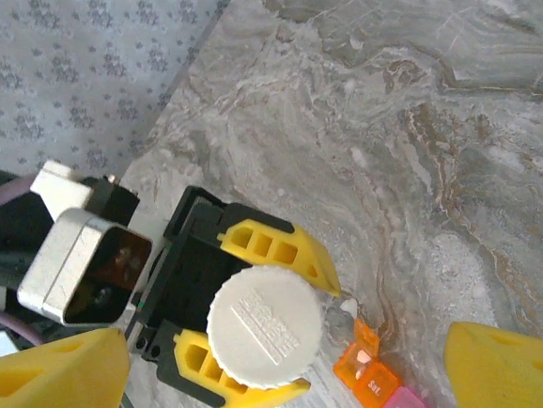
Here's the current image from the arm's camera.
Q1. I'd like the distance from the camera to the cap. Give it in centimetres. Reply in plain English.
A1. Roughly 12.5 cm.

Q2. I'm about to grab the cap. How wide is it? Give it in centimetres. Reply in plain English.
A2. Maybe 3.9 cm.

